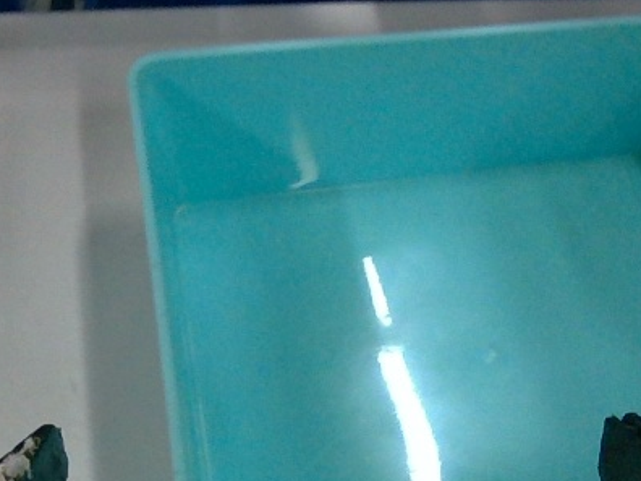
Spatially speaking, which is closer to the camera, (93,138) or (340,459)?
(340,459)

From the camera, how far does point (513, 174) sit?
0.393 meters

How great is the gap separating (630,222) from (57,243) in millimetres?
317

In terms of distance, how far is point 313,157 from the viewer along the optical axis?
0.345 metres

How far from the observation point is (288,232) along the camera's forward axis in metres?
0.351

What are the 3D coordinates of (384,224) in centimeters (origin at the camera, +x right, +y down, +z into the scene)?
(3.4, -0.9, 36.3)

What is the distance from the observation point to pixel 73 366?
296 mm

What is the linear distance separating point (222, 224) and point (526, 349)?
0.169 metres

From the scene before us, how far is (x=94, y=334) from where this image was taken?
306mm

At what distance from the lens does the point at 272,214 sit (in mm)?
356

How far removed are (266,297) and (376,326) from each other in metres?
0.057

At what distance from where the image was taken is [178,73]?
279 millimetres

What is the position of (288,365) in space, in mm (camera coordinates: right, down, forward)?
(-16, 60, 312)

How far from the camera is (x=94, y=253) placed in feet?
1.084

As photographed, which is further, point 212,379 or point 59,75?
point 59,75

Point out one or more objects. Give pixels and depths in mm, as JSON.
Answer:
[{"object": "turquoise bin", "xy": [447, 365], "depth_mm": 324}]

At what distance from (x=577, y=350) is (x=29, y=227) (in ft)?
0.950
